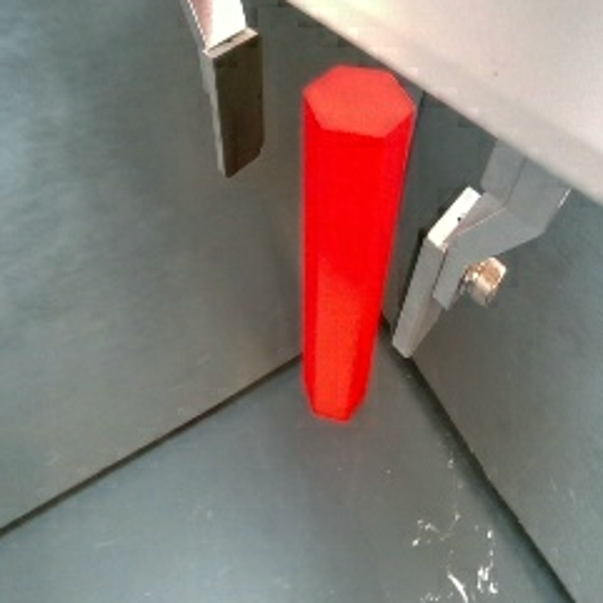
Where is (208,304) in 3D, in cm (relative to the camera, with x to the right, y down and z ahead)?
(-5.7, 0.1, 23.8)

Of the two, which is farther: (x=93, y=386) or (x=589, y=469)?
(x=93, y=386)

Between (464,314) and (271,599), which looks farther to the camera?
(464,314)

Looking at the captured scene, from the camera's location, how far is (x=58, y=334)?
210 millimetres

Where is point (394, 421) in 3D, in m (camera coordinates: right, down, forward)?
(0.058, 0.057, 0.246)

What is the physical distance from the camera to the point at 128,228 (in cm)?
21.9

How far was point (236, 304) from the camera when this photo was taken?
244 millimetres

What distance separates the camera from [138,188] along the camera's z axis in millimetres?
220

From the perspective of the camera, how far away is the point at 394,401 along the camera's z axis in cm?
25.3

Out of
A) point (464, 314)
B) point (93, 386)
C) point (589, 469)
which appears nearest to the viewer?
point (589, 469)

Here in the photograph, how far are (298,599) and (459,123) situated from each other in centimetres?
23.6

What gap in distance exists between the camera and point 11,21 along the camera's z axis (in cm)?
19.6

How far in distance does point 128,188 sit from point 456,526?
23.0 cm

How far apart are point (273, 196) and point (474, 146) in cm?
12.9

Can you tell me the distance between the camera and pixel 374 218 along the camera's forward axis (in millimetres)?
154

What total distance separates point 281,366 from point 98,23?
182 mm

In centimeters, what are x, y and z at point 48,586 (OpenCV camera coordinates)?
(-13.3, 11.3, 19.9)

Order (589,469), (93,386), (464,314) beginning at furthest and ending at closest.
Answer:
(464,314) > (93,386) > (589,469)

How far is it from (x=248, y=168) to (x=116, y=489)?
16.4 centimetres

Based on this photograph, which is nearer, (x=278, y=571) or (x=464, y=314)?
(x=278, y=571)

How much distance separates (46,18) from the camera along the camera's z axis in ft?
0.659

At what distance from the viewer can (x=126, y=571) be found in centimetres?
20.3

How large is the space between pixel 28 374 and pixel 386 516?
20.5cm
